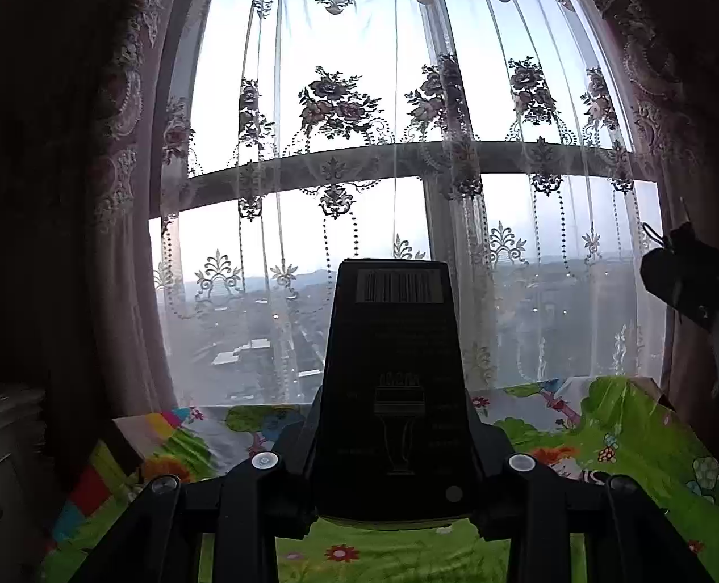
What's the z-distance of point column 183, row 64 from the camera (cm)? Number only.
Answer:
69.3
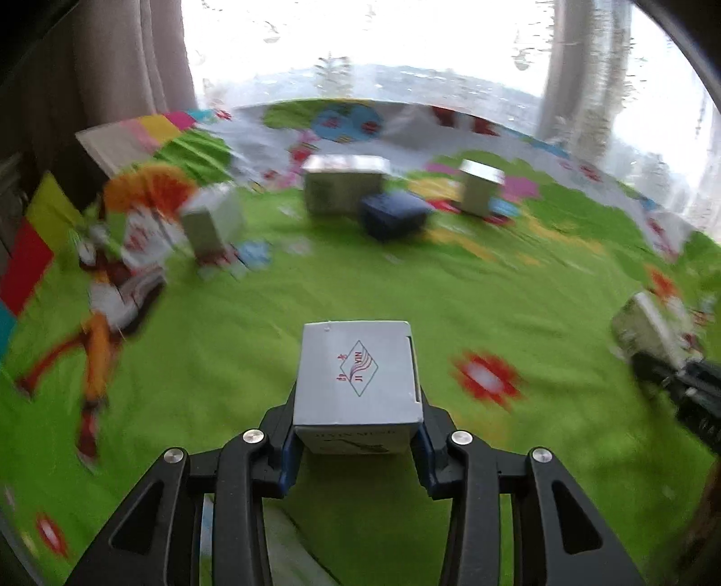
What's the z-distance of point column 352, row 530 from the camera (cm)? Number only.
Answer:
8.9
